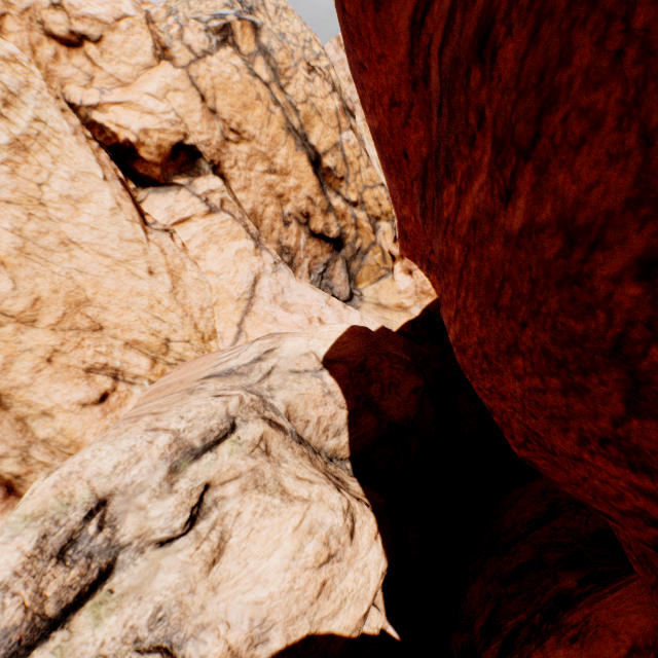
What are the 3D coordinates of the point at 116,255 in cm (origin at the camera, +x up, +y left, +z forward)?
(261, 754, 1169)

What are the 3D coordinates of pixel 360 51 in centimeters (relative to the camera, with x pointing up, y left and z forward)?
(252, -29, 300)

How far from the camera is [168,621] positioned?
5172mm

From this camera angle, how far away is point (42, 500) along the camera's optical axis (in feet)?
16.3

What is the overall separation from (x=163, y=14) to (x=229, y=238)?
40.6 feet

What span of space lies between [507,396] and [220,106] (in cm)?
2000

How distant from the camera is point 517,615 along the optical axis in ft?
22.7

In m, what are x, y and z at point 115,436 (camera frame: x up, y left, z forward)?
(-1.96, 3.89, 6.00)

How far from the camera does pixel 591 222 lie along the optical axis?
1.42 metres

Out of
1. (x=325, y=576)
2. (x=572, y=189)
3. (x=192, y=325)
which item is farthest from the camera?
(x=192, y=325)

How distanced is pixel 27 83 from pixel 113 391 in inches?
499

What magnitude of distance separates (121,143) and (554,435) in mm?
19242

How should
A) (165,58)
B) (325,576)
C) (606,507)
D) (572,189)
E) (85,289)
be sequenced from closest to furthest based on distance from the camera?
(572,189)
(606,507)
(325,576)
(85,289)
(165,58)

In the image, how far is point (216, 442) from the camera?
6.41 meters

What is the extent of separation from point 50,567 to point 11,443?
13.6ft

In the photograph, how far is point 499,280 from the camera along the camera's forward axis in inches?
93.2

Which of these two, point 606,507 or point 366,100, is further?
point 366,100

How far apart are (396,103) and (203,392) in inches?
254

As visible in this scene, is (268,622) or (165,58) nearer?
(268,622)

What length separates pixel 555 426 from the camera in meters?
2.29

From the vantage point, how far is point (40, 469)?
24.0 ft

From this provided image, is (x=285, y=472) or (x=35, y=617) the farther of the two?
(x=285, y=472)

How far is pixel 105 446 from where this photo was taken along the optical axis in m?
5.80
